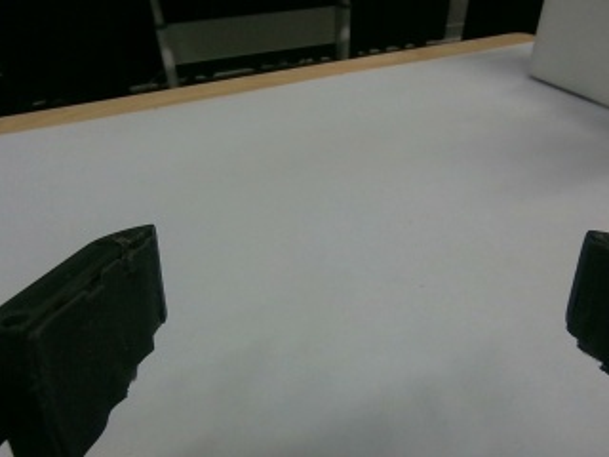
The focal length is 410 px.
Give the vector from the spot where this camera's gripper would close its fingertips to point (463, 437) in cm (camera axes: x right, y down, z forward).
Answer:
(4.5, 7.2, 4.0)

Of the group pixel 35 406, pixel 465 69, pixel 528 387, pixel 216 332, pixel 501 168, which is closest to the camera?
pixel 35 406

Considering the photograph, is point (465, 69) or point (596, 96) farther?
point (465, 69)

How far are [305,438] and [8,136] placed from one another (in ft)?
1.162

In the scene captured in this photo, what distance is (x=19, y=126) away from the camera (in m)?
0.410

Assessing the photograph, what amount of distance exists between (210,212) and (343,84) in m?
0.241

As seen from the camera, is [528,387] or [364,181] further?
[364,181]

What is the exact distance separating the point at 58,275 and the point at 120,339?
0.015m

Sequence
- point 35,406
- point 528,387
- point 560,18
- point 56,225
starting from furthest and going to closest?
point 560,18, point 56,225, point 528,387, point 35,406

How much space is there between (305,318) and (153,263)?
0.405ft

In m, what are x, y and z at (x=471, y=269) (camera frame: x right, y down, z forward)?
(0.091, 0.022, 0.221)

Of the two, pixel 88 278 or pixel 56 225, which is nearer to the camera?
pixel 88 278

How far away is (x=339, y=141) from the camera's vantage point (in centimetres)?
33.7

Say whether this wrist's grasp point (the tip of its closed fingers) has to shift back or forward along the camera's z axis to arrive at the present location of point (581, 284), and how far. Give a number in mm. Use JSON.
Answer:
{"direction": "back", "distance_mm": 30}

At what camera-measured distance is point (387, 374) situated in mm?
175

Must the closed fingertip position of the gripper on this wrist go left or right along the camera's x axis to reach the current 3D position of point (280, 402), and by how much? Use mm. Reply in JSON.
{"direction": "left", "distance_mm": 25}

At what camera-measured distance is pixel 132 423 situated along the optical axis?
0.163 m

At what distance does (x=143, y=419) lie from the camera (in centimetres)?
16.4

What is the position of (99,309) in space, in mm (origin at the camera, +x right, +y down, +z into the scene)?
(-33, 13, 70)

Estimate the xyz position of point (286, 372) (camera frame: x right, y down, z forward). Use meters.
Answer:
(-0.007, 0.062, 0.178)

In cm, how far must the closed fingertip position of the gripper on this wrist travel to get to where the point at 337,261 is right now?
11.7

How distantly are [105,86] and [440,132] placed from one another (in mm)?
1593

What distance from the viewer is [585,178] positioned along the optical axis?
0.944ft

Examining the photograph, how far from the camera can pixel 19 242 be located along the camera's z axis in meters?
0.249

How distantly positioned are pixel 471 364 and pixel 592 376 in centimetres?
5.2

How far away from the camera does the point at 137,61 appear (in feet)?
5.224

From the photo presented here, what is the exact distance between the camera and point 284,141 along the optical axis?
13.35 inches
